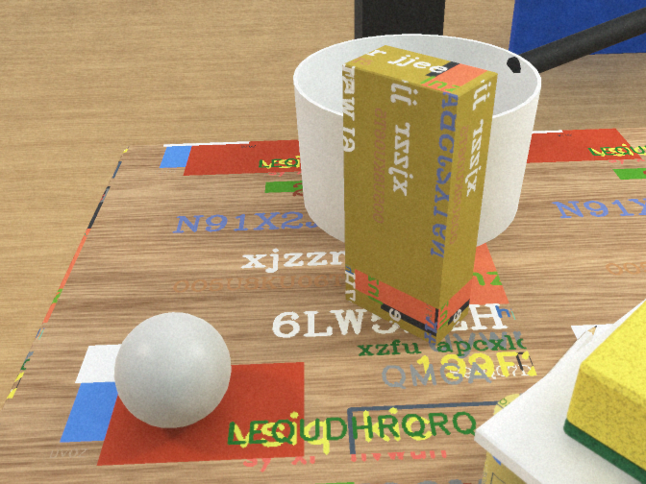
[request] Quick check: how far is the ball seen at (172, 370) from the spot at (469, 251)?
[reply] 20.1 cm
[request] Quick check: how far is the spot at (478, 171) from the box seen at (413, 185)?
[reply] 4.0 cm
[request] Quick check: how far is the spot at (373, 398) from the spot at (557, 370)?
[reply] 16.0 cm
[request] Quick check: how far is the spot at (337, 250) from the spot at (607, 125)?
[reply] 215.0 cm
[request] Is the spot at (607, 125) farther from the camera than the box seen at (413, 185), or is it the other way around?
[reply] The spot at (607, 125)
